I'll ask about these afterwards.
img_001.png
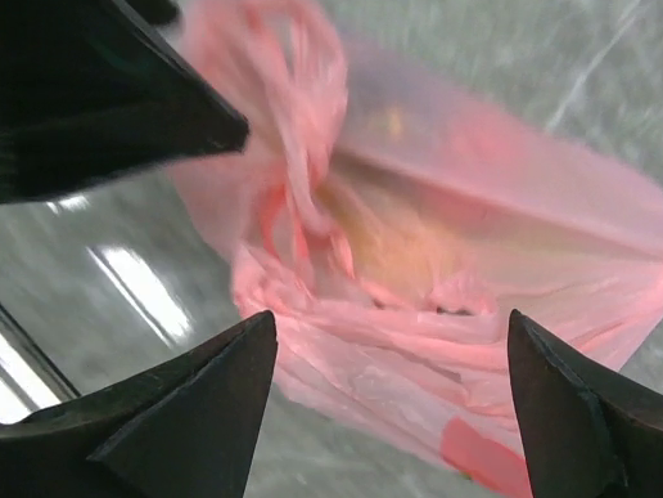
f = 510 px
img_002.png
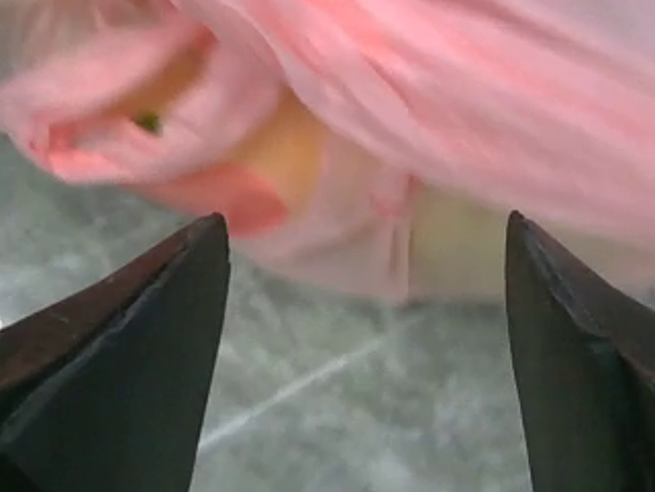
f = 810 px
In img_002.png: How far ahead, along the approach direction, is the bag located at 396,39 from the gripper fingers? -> Around 1.9 inches to go.
